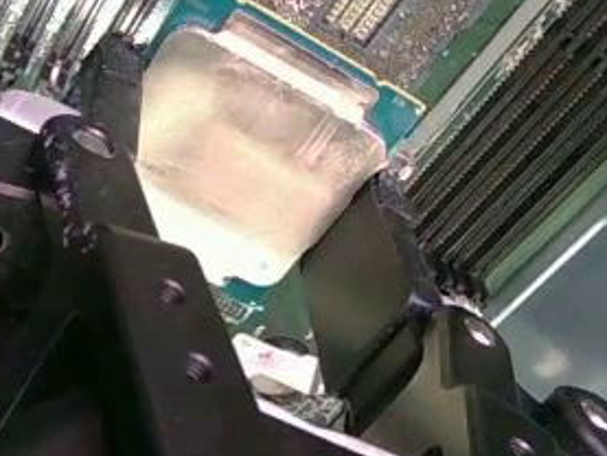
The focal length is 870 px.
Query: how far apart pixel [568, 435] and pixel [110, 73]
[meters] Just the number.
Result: 0.082
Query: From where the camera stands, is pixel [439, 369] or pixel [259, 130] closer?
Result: pixel [439, 369]
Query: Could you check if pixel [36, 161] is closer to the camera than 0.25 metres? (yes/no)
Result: yes
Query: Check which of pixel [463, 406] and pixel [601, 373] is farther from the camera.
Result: pixel [601, 373]
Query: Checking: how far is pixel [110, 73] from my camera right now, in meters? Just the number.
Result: 0.131
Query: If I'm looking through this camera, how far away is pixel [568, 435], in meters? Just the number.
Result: 0.115
